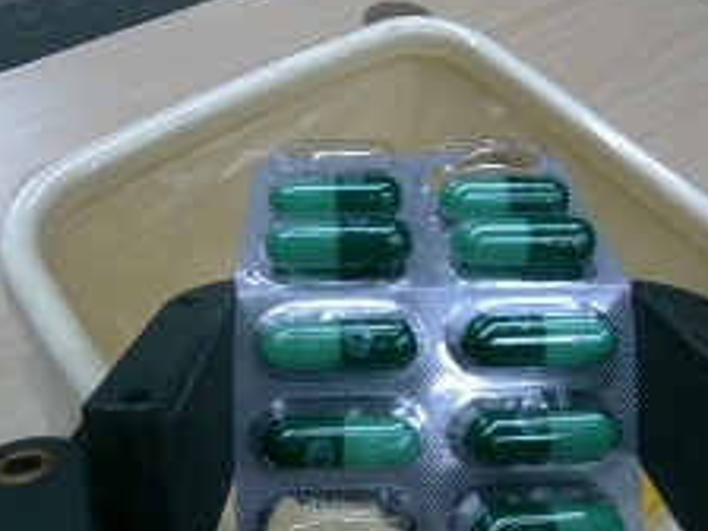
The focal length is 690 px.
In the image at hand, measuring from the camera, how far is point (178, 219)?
0.201m

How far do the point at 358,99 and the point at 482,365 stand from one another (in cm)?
14.5

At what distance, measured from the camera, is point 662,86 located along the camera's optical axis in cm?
44.2

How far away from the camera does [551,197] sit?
0.387 feet

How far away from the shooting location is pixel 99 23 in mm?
1480

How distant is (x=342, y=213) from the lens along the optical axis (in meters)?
0.113

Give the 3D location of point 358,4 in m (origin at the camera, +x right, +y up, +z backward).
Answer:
(0.004, 0.176, -0.468)

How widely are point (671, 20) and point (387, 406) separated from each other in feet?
1.614

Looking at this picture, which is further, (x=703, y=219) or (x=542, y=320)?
(x=703, y=219)

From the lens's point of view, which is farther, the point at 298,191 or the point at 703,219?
the point at 703,219

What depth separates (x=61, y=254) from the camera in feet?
0.561

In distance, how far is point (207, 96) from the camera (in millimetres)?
188

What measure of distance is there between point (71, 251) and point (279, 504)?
11.1 cm

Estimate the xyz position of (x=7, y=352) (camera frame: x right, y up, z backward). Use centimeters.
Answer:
(-15.1, -3.8, -30.4)

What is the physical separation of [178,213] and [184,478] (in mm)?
136

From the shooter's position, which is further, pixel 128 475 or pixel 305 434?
pixel 305 434

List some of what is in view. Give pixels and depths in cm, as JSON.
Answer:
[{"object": "cream square tub", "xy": [52, 203], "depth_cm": 16.3}]

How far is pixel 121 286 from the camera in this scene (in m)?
0.199
